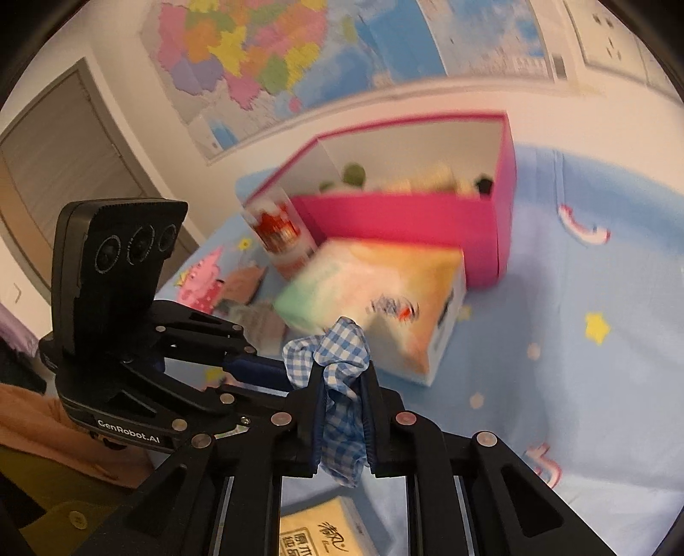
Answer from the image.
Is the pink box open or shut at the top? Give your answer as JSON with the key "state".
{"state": "open"}
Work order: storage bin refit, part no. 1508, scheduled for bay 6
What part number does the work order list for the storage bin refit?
Part no. 1508
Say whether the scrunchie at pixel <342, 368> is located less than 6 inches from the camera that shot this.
Yes.
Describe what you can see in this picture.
A black gripper holds a blue and white checked piece of fabric above a light blue patterned cover, with a pink open box, soft packs and a wall map behind it.
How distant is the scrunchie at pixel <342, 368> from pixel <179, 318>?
4.6 inches.
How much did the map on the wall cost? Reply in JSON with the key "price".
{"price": "can't tell from the photo"}
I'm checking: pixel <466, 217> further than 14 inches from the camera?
No.
